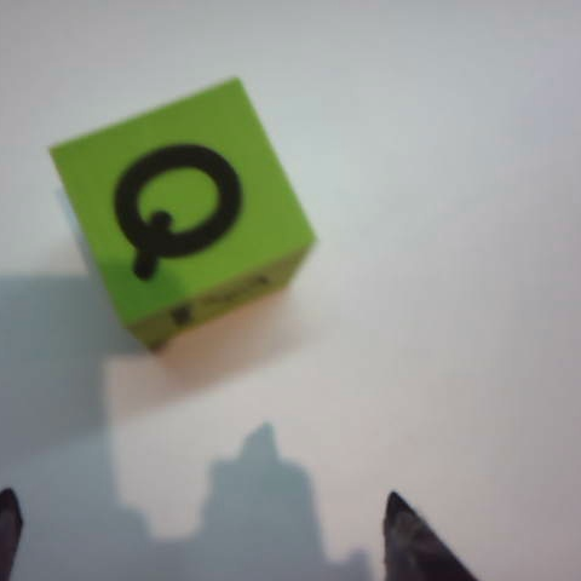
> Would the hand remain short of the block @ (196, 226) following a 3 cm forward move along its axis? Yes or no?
Yes
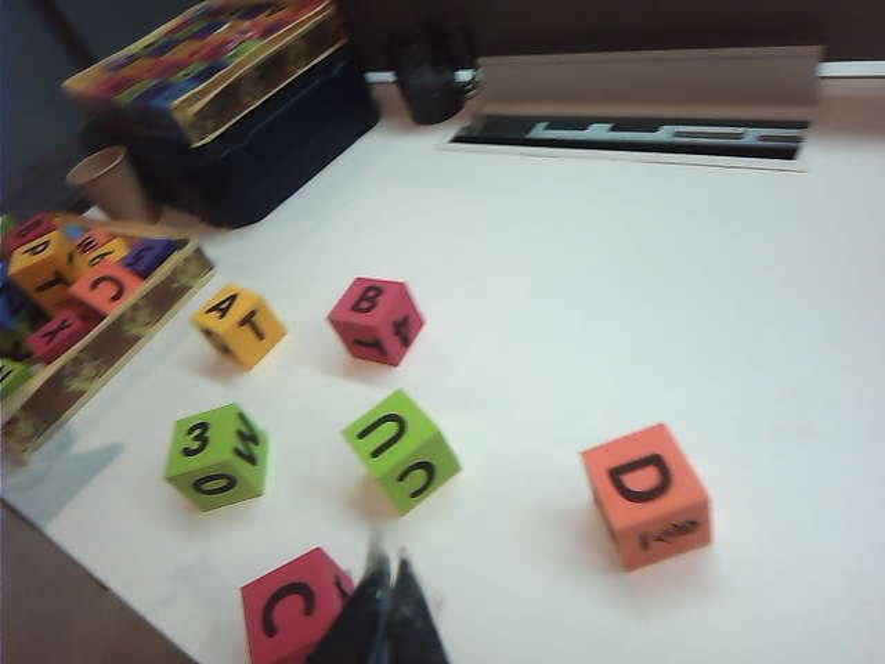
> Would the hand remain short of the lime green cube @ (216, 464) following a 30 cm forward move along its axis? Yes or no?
No
